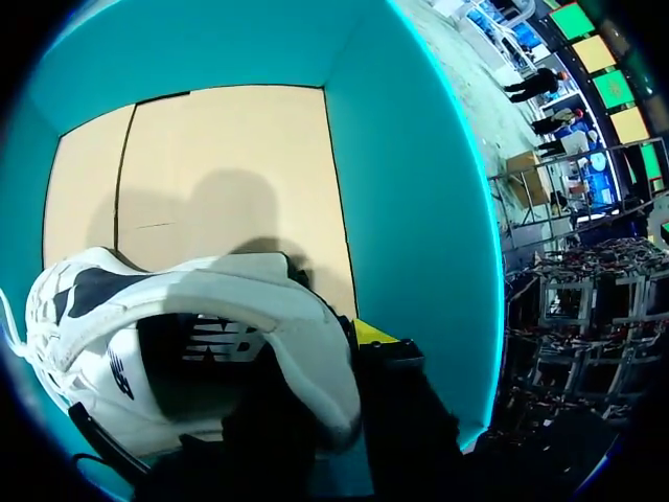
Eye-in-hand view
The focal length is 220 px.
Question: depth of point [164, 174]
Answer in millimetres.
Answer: 138 mm

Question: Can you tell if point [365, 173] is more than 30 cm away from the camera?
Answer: nope

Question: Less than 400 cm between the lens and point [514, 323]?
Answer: yep

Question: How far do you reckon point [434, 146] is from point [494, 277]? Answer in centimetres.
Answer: 6 cm

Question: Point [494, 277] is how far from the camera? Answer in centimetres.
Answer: 7 cm

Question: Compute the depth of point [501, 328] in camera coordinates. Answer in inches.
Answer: 3 in

